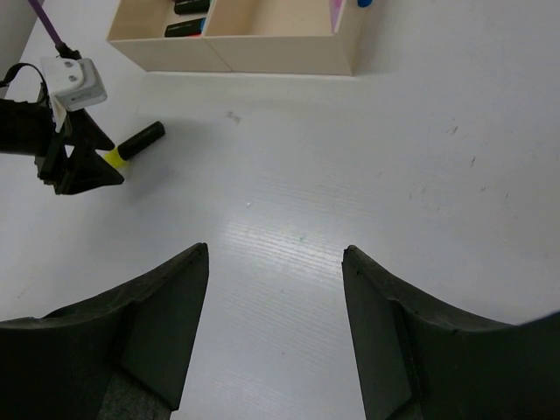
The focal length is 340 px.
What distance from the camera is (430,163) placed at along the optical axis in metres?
0.340

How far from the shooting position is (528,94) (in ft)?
1.049

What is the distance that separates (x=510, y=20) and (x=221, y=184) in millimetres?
356

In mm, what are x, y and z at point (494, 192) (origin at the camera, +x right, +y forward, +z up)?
(190, 312, 13)

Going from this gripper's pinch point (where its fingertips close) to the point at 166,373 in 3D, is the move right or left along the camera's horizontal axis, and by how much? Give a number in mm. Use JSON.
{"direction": "left", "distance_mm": 30}

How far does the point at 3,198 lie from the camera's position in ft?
1.961

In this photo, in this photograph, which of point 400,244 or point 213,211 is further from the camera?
point 213,211

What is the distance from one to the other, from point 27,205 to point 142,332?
0.628m

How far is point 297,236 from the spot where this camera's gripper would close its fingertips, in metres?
0.226

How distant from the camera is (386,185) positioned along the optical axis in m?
0.351

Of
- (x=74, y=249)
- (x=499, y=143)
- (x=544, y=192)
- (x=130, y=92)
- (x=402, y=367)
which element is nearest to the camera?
(x=402, y=367)

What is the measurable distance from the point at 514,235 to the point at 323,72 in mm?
264

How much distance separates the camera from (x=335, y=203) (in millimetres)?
367

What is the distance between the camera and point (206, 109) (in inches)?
18.30

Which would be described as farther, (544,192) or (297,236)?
(297,236)

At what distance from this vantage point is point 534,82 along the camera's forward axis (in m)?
0.320

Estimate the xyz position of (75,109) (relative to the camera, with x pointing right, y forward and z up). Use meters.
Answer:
(-0.223, 0.358, 0.103)

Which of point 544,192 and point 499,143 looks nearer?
point 544,192

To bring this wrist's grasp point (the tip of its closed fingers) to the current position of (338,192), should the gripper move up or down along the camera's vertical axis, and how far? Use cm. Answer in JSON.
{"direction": "up", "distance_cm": 3.6}

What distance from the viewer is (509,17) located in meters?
0.342

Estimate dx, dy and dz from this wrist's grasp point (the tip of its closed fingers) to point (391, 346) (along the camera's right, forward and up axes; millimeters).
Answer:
(30, -71, -13)

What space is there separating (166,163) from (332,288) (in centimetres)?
28.3

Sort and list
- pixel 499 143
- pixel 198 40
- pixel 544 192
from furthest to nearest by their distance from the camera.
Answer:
pixel 198 40, pixel 499 143, pixel 544 192

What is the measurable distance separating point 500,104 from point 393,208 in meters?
0.142

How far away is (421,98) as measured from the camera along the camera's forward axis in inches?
14.08

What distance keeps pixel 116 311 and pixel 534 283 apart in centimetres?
32.4

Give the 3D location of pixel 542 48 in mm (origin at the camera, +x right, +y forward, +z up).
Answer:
(244, 324, 152)
